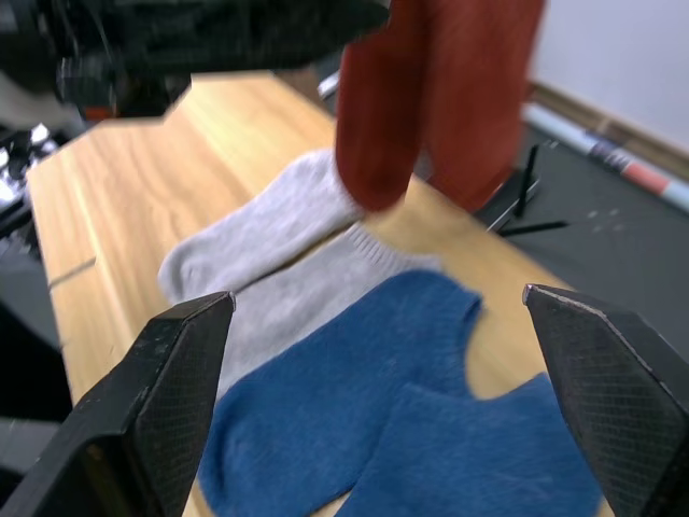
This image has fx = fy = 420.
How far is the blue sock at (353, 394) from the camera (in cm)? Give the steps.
Actual size ≈ 18.7 cm
Opposite edges: (205, 495), (478, 310)
Size in the image = √((478 − 205)² + (495 − 310)²) = 330 px
Distance from the camera = focal length × actual size / size in the image = 420 × 18.7 / 330 = 23.8 cm
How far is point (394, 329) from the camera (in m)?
0.256
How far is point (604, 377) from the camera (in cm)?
7.3
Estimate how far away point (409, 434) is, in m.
0.219
